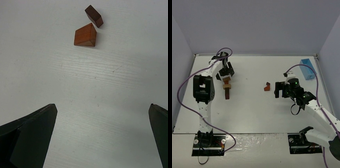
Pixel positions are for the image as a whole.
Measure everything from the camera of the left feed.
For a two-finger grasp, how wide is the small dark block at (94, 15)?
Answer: 2 centimetres
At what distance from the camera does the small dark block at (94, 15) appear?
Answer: 26 centimetres
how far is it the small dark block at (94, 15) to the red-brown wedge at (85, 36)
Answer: 4 centimetres
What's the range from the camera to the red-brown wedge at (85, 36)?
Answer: 26 centimetres
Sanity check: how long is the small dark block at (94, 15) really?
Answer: 4 centimetres
